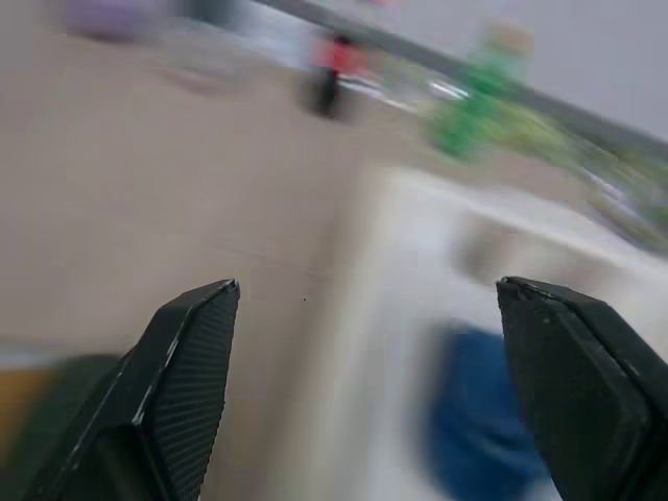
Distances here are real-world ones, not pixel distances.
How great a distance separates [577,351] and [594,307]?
0.038 ft

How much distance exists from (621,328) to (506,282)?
0.104 ft

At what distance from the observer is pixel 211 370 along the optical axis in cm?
8.2

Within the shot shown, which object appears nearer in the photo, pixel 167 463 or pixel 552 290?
pixel 167 463

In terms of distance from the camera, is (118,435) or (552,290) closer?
(118,435)

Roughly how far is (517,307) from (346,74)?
0.47 meters

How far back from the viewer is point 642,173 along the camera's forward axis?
2.785 feet

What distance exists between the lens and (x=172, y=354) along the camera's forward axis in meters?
0.07

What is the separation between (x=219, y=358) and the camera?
0.09 metres

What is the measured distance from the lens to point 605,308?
74mm

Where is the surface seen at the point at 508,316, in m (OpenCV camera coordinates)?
(0.042, 0.016, 0.096)

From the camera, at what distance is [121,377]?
6.3 centimetres

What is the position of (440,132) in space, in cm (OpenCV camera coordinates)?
(14.1, -14.8, 51.6)

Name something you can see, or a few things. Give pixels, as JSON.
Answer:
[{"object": "blue sock", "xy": [475, 416]}]

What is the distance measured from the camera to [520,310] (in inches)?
3.54

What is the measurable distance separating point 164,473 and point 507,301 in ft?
0.26

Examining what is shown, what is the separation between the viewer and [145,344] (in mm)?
69
